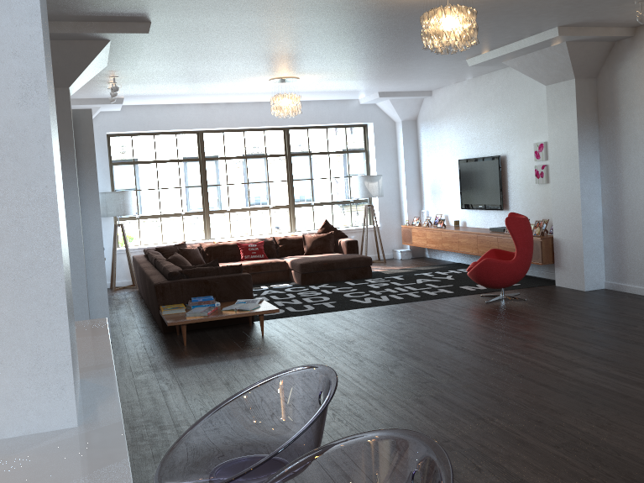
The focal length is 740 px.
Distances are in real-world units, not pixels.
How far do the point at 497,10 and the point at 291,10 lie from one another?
6.35 ft

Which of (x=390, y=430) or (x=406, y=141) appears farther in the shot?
(x=406, y=141)

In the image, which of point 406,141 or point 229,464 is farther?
point 406,141

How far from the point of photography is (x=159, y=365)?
665cm

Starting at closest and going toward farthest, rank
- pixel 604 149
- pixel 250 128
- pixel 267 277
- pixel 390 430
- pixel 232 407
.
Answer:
pixel 390 430
pixel 232 407
pixel 604 149
pixel 267 277
pixel 250 128

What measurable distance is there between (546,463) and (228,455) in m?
2.31

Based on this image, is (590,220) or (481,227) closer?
(590,220)

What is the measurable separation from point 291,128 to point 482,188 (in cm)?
398

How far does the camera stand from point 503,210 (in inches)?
434

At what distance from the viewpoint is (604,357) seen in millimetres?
5758

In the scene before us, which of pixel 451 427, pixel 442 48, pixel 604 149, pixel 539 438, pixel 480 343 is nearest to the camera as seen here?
pixel 539 438

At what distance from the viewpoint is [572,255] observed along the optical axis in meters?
9.01

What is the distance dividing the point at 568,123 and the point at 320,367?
25.0 ft

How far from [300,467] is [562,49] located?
775 centimetres

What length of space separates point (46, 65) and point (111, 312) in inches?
320

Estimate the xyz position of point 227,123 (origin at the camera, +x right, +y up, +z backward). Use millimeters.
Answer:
(-1625, 2054, -12965)

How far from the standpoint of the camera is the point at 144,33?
652cm

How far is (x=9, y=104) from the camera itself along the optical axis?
2087mm

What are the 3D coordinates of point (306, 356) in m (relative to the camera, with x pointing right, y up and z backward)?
(-0.13, -1.01, -6.57)

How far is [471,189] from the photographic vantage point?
1176 centimetres

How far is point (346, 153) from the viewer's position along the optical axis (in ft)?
45.9

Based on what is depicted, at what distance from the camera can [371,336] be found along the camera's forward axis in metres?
7.20

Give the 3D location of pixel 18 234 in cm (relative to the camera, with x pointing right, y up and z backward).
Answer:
(-84, 2, -211)
